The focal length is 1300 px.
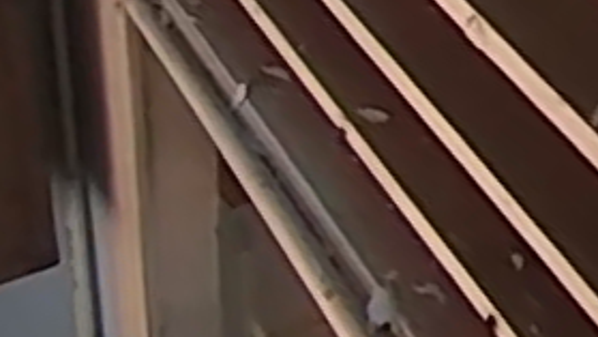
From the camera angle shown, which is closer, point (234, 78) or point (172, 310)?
point (234, 78)

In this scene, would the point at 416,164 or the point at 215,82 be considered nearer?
the point at 416,164

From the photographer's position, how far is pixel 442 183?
2.691 feet

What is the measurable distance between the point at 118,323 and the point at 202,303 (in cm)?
12.4

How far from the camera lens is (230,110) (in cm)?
99.9

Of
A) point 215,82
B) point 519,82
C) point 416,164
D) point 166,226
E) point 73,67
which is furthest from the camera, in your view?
point 166,226

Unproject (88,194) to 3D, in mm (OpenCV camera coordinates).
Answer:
(-251, 31, 1545)

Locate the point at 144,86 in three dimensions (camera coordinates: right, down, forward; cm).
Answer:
(-17.1, -9.0, 143.7)

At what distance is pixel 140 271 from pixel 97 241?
9.5 centimetres

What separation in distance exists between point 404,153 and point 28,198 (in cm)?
56.6

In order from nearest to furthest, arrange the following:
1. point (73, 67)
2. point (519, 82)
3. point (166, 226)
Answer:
point (519, 82)
point (73, 67)
point (166, 226)

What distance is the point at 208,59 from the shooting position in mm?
1031

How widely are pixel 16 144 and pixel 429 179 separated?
52.3cm

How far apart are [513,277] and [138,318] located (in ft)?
3.437

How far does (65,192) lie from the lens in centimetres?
152.8

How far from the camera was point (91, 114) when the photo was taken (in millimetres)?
1455

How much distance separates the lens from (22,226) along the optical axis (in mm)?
1331

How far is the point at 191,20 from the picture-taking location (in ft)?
3.431

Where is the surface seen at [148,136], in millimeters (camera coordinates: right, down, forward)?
(-174, -37, 1500)

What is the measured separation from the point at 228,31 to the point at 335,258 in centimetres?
24.8

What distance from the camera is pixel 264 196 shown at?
955 mm

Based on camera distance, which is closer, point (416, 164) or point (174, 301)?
point (416, 164)

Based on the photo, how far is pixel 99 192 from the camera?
154.5 cm
